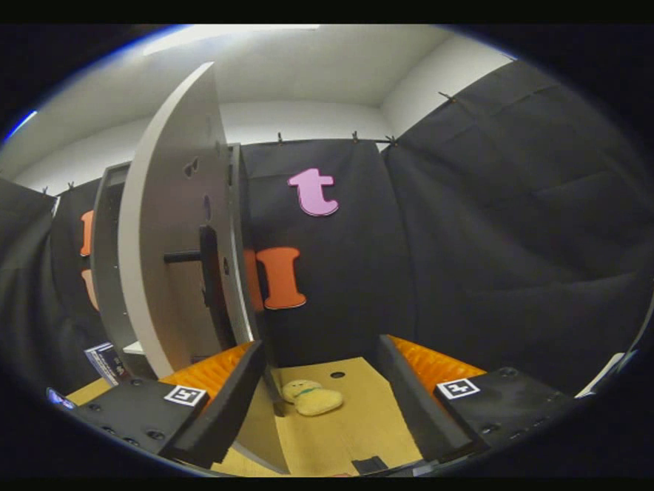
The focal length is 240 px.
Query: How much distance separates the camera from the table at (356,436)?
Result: The camera is 40.4 cm from the table at (356,436).
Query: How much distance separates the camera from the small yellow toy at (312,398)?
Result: The camera is 57.7 cm from the small yellow toy at (312,398).
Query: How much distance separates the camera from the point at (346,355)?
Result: The camera is 103.4 cm from the point at (346,355).
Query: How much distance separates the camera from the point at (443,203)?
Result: The camera is 101.4 cm from the point at (443,203).
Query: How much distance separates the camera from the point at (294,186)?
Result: The camera is 112.5 cm from the point at (294,186).
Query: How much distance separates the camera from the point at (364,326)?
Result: The camera is 107.2 cm from the point at (364,326).
